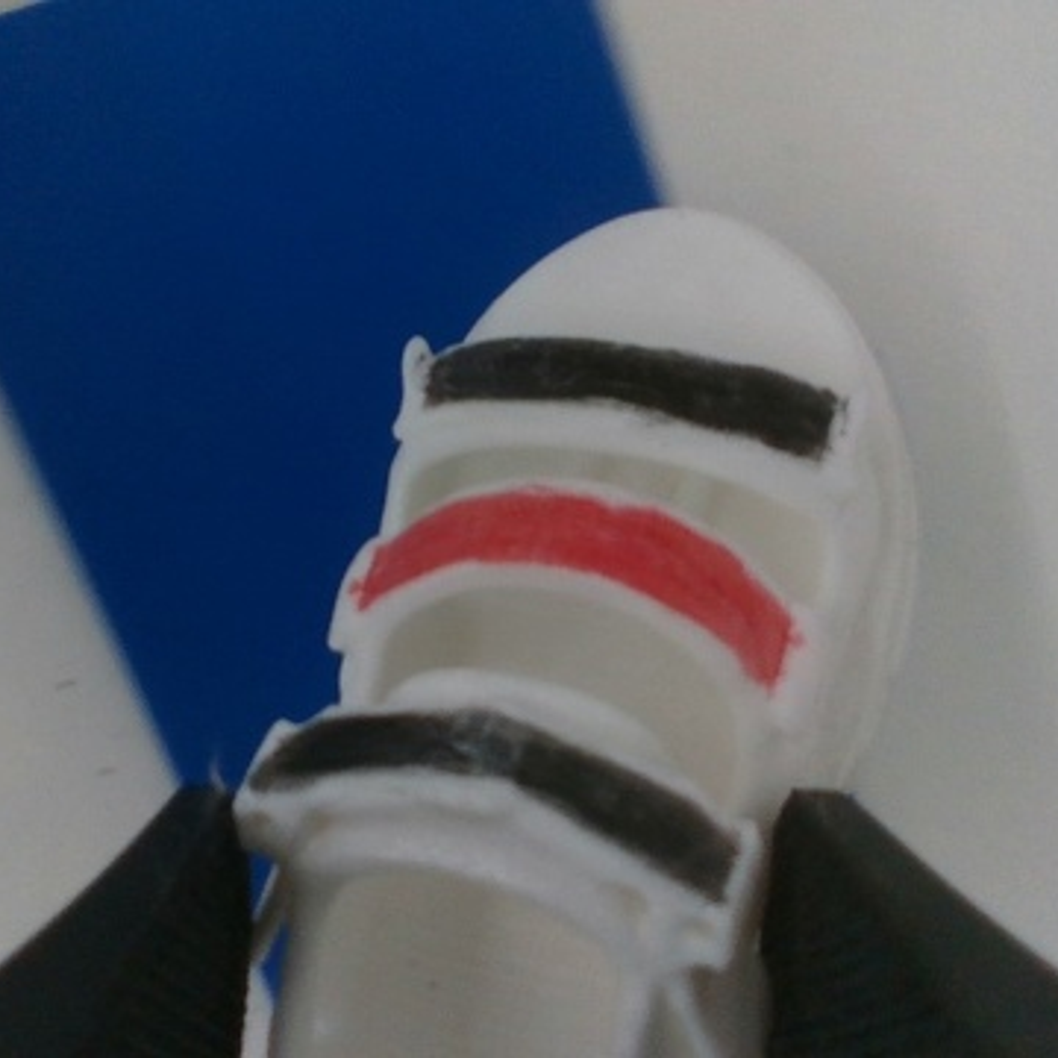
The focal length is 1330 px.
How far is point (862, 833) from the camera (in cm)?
10.4
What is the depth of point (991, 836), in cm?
22.5
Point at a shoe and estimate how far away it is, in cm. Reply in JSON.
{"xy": [627, 559], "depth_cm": 11.1}
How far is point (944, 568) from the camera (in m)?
0.216
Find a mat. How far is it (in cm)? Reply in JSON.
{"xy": [230, 354], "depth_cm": 18.0}
